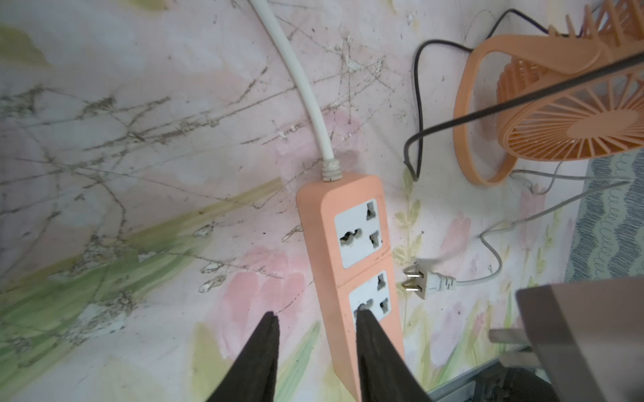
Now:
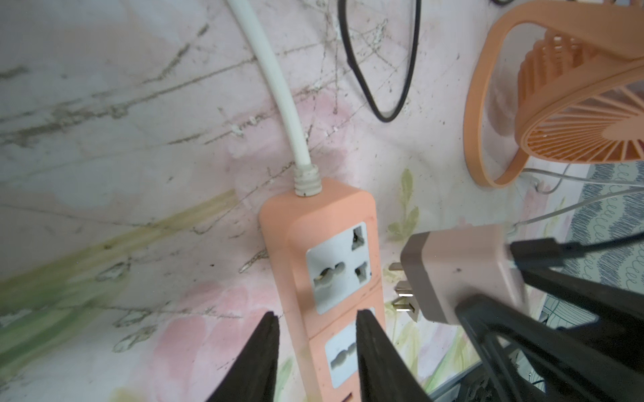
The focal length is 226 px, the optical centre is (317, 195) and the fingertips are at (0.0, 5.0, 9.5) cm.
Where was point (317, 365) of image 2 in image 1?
[343, 312]
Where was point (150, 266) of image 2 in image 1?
[225, 229]
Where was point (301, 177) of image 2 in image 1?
[327, 167]
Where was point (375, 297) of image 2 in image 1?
[386, 262]
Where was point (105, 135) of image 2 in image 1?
[205, 137]
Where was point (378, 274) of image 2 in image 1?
[388, 244]
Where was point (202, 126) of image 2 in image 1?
[261, 132]
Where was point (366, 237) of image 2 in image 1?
[376, 211]
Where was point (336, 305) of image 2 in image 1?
[356, 262]
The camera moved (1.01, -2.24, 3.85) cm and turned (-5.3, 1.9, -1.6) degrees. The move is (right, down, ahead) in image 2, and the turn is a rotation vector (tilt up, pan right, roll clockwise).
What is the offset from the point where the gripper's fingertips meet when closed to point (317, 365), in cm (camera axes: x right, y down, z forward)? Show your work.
Same point in image 1: (343, 312)
Lens distortion: small
Corrected for the turn = (343, 312) rotated by (5.3, -1.9, 1.6) degrees = (332, 287)
Disparity in y = 287 - 365 = -78 px
Pixels from centre = 287 - 195 = 92 px
Depth = (focal length × move down - pixels from centre × move ahead) / disparity = (226 × (-2.24) - 92 × 3.85) / (-78) = (-506.24 - 354.2) / (-78) = -860.44 / (-78) = 11.0 cm
Right of the camera ≈ 0.0 cm
Down from the camera ≈ 7.8 cm
Offset = (right, down, depth) - fingertips = (0.0, 7.8, 11.0) - (0.0, 5.0, 9.5) = (0.0, 2.8, 1.5) cm
Between the fingers? no
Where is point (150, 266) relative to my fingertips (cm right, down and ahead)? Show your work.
Same point in image 1: (225, 229)
Lens distortion: small
Corrected for the turn = (225, 229) rotated by (5.3, -1.9, 1.6) degrees = (216, 205)
Disparity in x = 216 - 150 = 66 px
Pixels from centre = 216 - 317 = -101 px
Depth = (focal length × move right - pixels from centre × move ahead) / disparity = (226 × 1.01 - (-101) × 3.85) / 66 = (228.26 - (-388.85)) / 66 = 617.11 / 66 = 9.4 cm
Right of the camera = (x - centre x) × depth / focal length = (150 - 317) × 9.4 / 226 = -6.9 cm
Down from the camera = (y - centre y) × depth / focal length = (266 - 195) × 9.4 / 226 = 3.0 cm
Offset = (right, down, depth) - fingertips = (-6.9, 3.0, 9.4) - (0.0, 5.0, 9.5) = (-6.9, -2.0, -0.1) cm
Between the fingers? no
